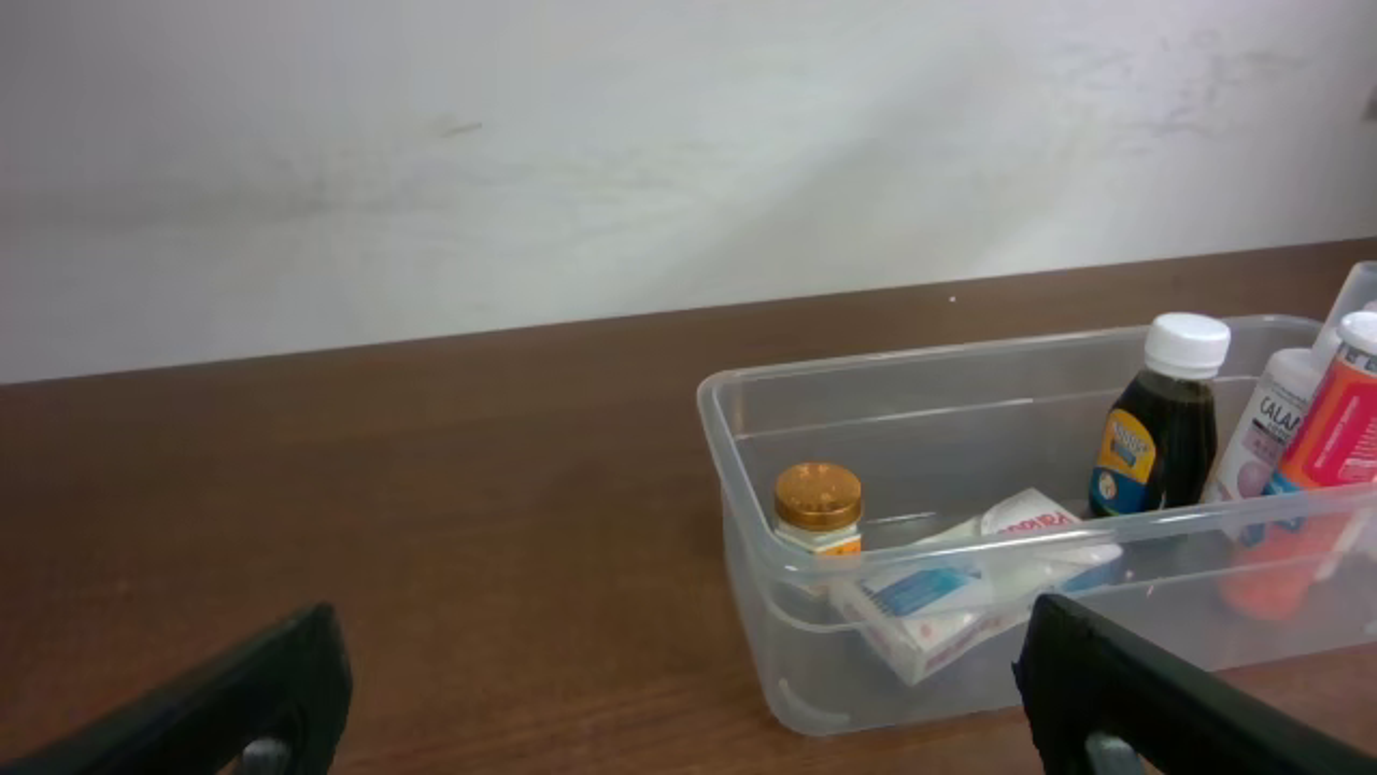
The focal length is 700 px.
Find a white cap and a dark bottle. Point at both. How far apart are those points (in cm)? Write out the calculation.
White cap: pixel (1188, 336), depth ≈ 30.5 cm
Dark bottle: pixel (1158, 444), depth ≈ 32.3 cm
Difference across the image ≈ 4.9 cm
Depth difference = 32.3 - 30.5 = 1.8 cm
Total distance = √(difference across the image² + depth difference²) = √(4.9² + 1.8²) = 5.2 cm
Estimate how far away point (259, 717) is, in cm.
7.6
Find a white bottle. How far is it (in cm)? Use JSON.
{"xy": [1279, 405], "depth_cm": 31.9}
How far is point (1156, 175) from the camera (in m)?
0.683
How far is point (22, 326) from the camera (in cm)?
54.0
